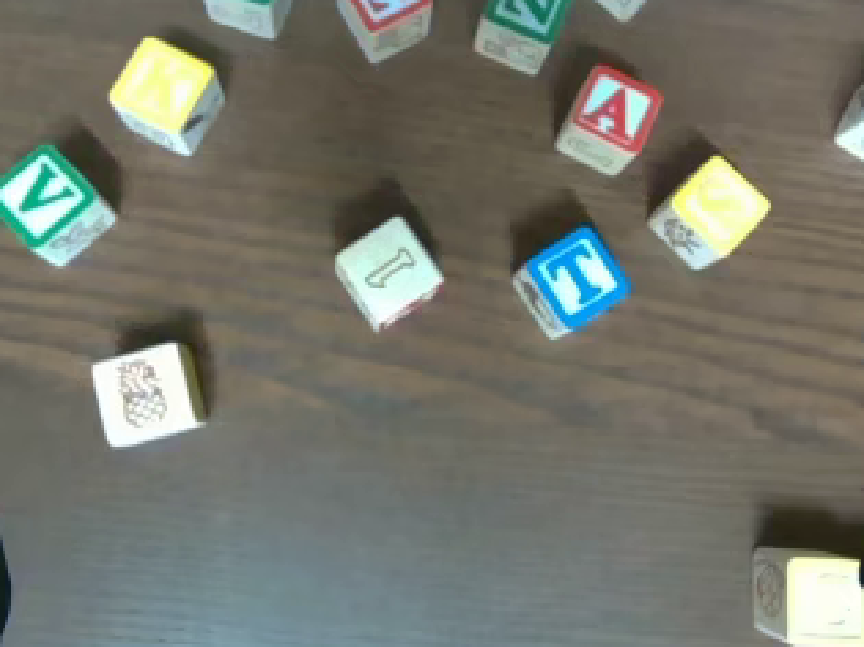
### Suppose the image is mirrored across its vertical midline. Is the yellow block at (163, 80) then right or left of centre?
right

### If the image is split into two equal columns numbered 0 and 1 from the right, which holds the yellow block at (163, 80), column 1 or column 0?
column 1

